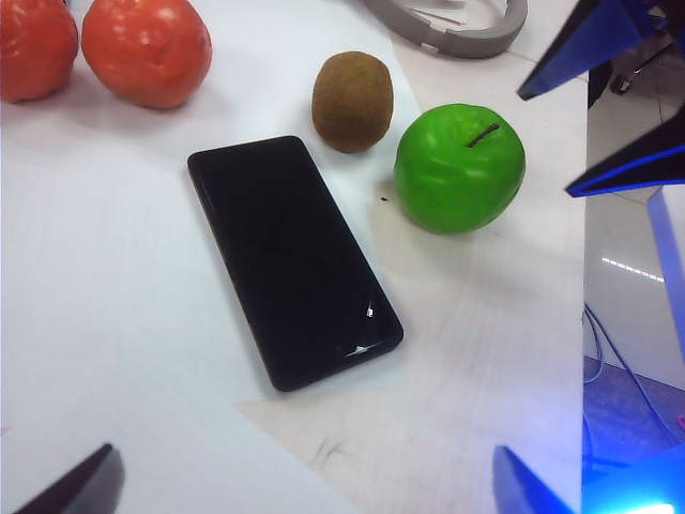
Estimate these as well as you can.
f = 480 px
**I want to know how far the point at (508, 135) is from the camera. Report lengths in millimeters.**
294 mm

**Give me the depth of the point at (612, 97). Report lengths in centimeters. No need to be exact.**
193 cm

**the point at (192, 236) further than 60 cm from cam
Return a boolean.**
False

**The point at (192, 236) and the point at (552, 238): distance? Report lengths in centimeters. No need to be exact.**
25 cm

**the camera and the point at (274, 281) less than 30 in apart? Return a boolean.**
True

